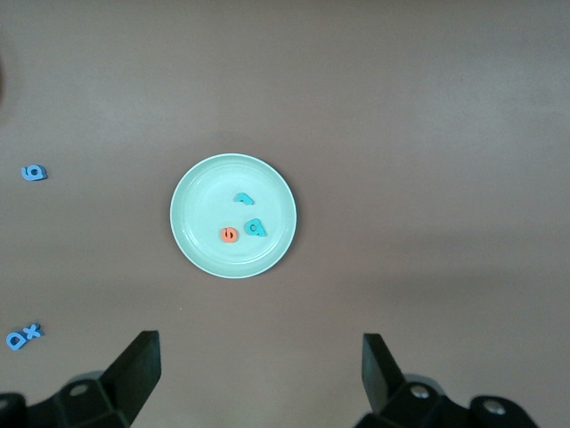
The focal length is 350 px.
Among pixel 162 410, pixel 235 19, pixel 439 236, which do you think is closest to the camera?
pixel 235 19

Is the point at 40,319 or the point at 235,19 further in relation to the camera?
the point at 40,319

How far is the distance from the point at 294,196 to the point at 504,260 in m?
0.370

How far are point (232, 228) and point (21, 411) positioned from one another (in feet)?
1.529

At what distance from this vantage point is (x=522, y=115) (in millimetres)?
537

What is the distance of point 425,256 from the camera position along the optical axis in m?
0.575

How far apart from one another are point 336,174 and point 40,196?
0.490 meters

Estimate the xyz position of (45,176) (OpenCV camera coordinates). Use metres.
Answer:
(-0.396, -0.063, 0.559)

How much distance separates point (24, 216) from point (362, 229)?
22.28 inches

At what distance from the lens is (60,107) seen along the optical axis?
543 millimetres

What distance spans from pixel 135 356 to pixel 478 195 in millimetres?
573

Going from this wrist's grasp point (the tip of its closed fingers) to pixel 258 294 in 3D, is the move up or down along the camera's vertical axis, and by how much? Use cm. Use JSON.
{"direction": "down", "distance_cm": 7.6}

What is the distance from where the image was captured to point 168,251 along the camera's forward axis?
0.580 metres

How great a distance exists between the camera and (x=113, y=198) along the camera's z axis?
566 mm

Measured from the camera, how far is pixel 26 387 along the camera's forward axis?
2.052 feet

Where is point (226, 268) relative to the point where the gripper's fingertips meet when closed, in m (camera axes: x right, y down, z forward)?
(-0.089, 0.028, 0.405)

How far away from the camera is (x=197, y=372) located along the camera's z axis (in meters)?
0.616

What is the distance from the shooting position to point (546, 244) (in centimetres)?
56.9

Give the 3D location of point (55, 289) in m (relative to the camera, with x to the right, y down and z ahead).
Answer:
(-0.403, 0.128, 0.594)

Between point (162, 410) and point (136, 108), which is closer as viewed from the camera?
point (136, 108)

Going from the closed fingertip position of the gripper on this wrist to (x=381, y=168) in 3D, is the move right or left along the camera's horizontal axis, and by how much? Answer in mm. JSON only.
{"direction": "right", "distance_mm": 162}

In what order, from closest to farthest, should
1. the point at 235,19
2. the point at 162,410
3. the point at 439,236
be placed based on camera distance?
the point at 235,19, the point at 439,236, the point at 162,410

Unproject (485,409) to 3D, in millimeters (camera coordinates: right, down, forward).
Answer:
(55, 54, 95)

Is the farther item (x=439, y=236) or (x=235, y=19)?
(x=439, y=236)

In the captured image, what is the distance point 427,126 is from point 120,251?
545mm

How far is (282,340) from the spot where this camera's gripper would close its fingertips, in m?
0.467

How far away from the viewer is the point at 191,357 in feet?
2.005
